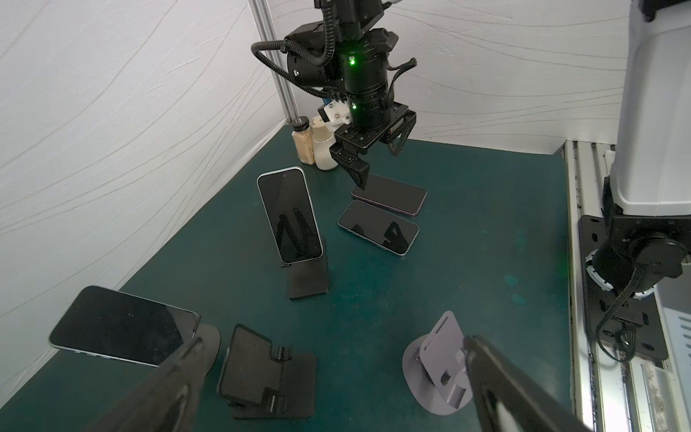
Compute the depth of the surface at x=51, y=410 in camera coordinates. [metres] Reply in plain English. The estimated depth of the surface at x=51, y=410 from the camera is 0.397 m.
At what distance from the camera does the surface at x=306, y=351 appear in metres? Reply in plain English. The depth of the surface at x=306, y=351 is 0.394 m.
depth from camera for the surface at x=351, y=252
[metres] Reply in plain English. From where the picture was taken, the surface at x=351, y=252 is about 0.491 m away.
Has the surface at x=635, y=242 got more than 0.5 m of space between it and the camera? No.
If you measured from the camera, would the surface at x=423, y=261 or the surface at x=272, y=384 be closer? Reply in plain English. Of the surface at x=423, y=261 and the surface at x=272, y=384, the camera is closer to the surface at x=272, y=384.
How far back from the lens is the surface at x=348, y=115 in metres? Reply in plain English. Relative to the camera, the surface at x=348, y=115 sits at a depth of 0.425 m.
